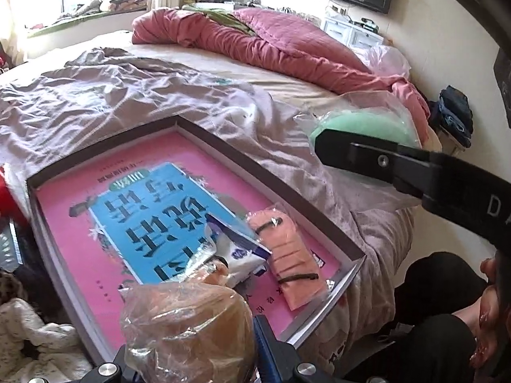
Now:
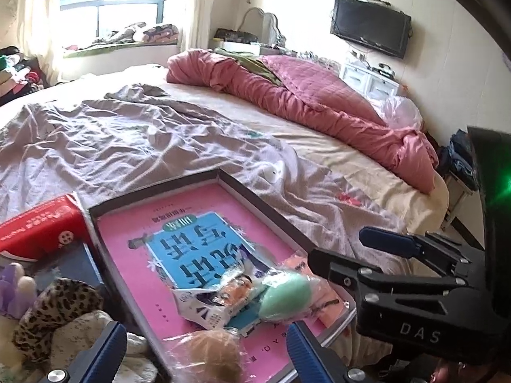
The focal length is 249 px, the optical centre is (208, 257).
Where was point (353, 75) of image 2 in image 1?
[334, 28]
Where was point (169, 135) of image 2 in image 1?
[125, 90]
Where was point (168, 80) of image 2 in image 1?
[134, 42]
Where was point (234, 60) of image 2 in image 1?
[203, 14]
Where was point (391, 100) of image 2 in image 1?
[376, 48]
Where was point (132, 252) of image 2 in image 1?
[73, 221]
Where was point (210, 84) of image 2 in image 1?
[177, 40]
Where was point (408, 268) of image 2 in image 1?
[409, 223]
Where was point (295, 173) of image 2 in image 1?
[270, 116]
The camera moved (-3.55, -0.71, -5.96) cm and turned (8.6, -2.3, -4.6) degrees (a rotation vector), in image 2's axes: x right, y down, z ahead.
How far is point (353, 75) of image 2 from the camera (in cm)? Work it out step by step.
Same point in image 1: (334, 28)
Lens distortion: too large to triangulate
Estimated depth ≈ 139.3 cm
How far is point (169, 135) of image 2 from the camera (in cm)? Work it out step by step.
Same point in image 1: (125, 90)
Lens distortion: too large to triangulate
Estimated depth ≈ 49.3 cm
